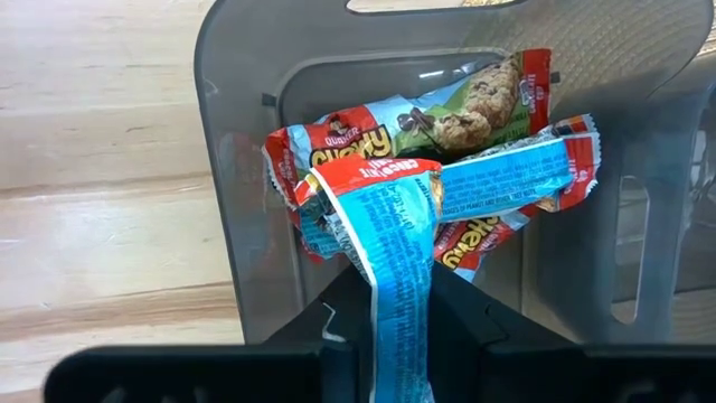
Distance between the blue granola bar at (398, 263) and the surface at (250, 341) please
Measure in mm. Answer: Best guess: 139 millimeters.
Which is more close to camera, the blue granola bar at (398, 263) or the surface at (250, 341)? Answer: Closer: the blue granola bar at (398, 263)
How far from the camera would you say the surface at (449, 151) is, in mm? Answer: Estimated at 150 millimeters.
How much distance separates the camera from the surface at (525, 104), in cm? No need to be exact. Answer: 16 centimeters from the camera.
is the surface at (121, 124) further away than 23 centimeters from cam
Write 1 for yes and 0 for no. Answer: 0
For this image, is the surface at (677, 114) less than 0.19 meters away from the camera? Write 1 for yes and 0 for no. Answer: 1
